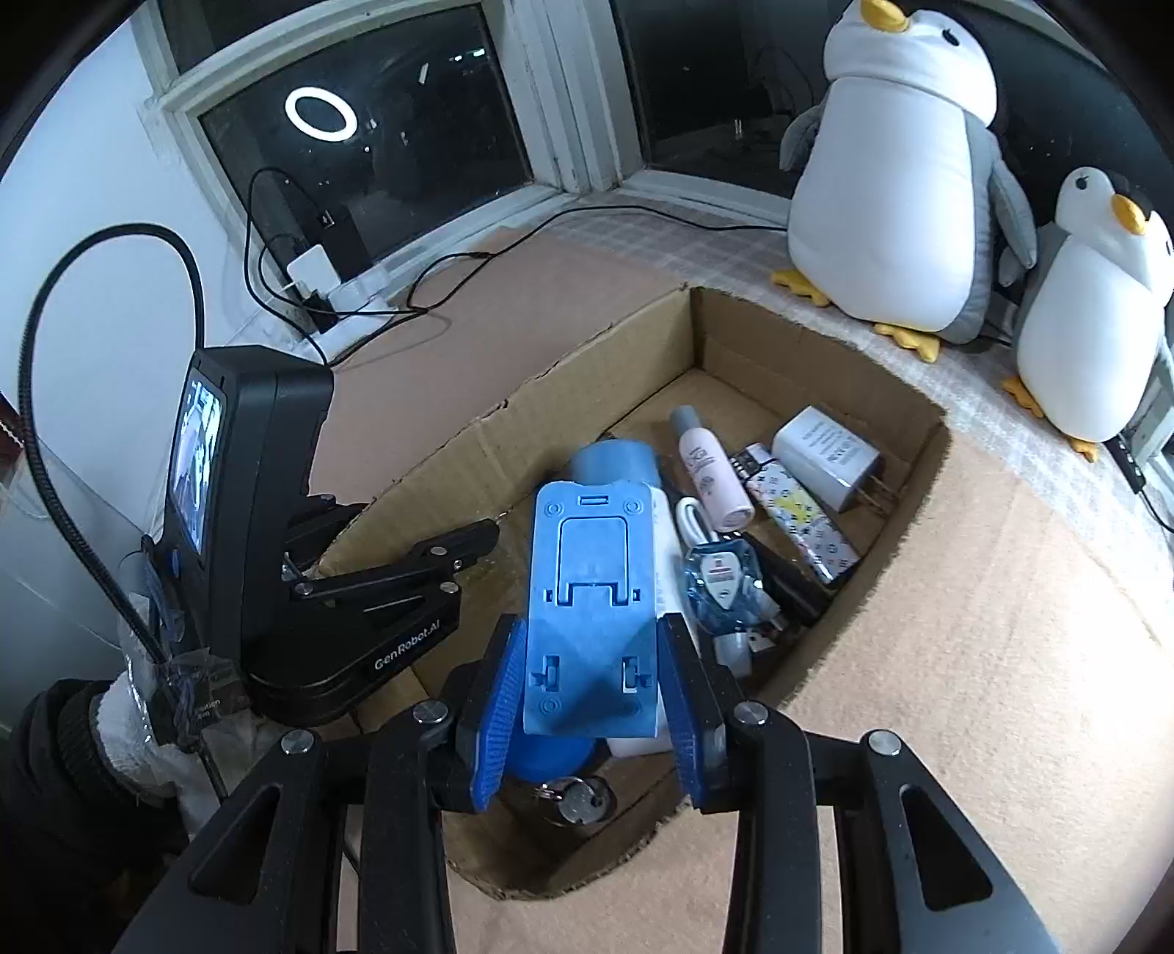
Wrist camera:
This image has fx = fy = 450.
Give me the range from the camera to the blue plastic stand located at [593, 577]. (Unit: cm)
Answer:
12.5 cm
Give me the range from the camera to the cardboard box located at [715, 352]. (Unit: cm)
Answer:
25.9 cm
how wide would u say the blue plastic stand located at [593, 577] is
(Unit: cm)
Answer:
3.5 cm
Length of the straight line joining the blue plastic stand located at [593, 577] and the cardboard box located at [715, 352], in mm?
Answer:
192 mm
